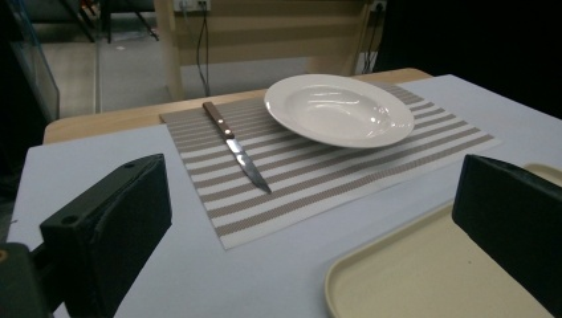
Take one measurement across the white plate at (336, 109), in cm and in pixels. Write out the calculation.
Physical span ~ 20.5 cm
Edge pixels: (266, 99), (412, 123)
Span in the image = sqrt((412 - 266)**2 + (123 - 99)**2) = 148 px
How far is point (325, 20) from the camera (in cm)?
183.1
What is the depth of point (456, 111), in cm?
51.9
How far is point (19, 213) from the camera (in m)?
0.262
